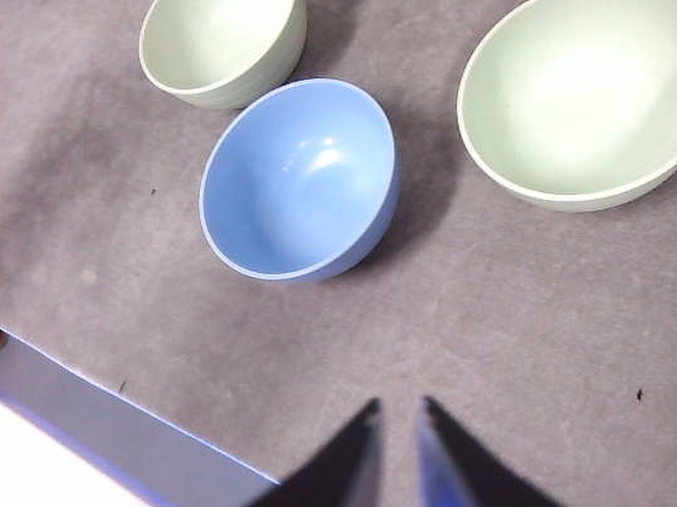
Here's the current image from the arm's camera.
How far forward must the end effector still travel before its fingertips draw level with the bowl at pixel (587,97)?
265 millimetres in the pointing direction.
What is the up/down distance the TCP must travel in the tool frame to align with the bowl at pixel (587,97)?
Shift 62 millimetres up to line up.
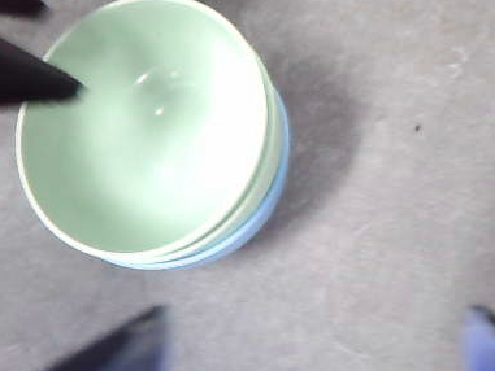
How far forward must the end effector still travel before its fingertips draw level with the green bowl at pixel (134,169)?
224 millimetres in the pointing direction.
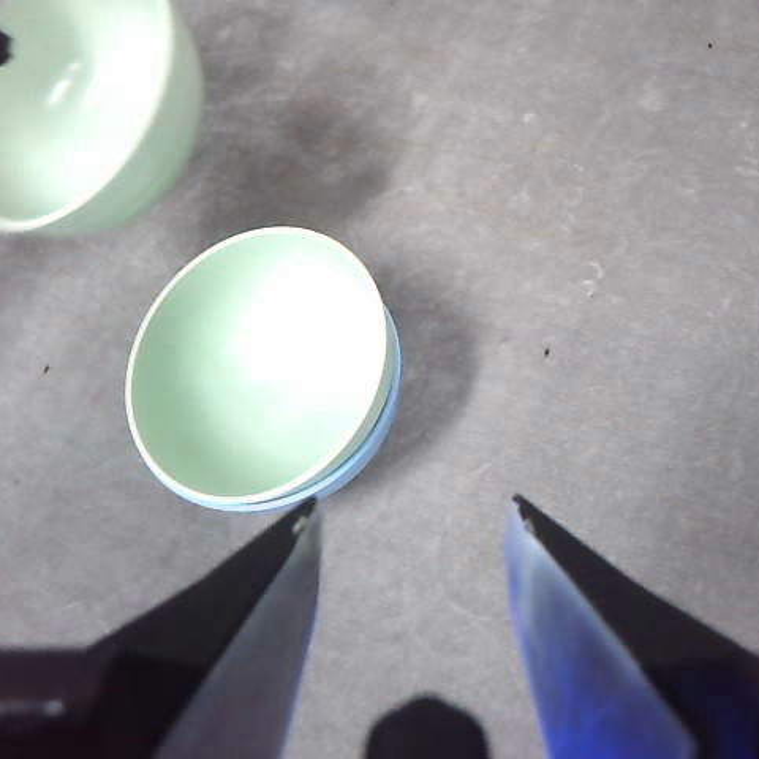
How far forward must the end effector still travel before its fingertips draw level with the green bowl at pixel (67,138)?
310 millimetres in the pointing direction.
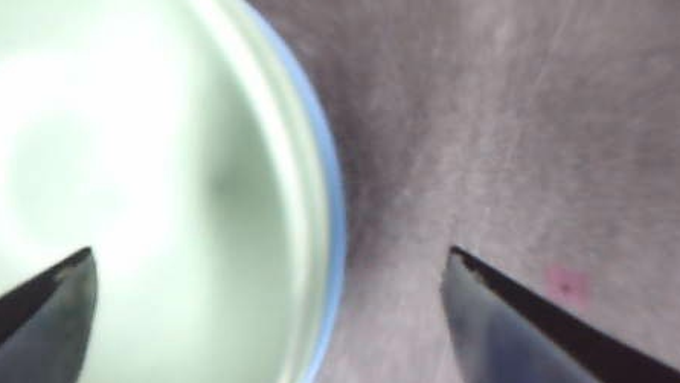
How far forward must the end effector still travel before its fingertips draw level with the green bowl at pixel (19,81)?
76 millimetres in the pointing direction.
